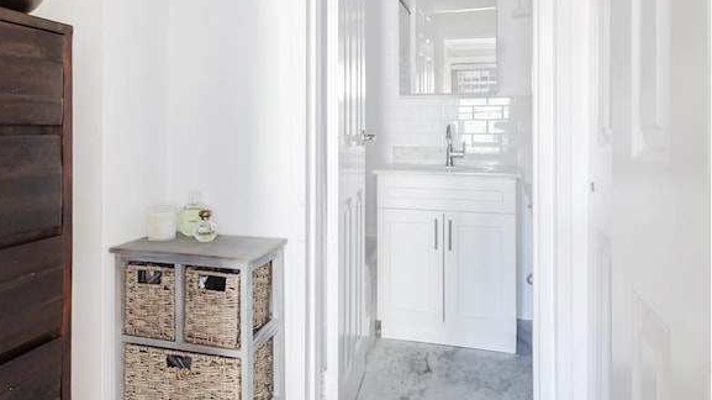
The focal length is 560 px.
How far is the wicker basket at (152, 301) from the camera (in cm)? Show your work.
Endpoints: (148, 263), (148, 339)
True size ≈ 22.4 cm
Size in pixels = 339 − 263 = 76 px
Distance from the camera = focal length × true size ÷ size in pixels = 560 × 22.4 ÷ 76 = 165.1 cm
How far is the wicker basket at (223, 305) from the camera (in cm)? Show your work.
Endpoints: (184, 305), (272, 305)
True size ≈ 24.8 cm
Size in pixels = 272 − 184 = 88 px
Distance from the camera = focal length × true size ÷ size in pixels = 560 × 24.8 ÷ 88 = 157.8 cm
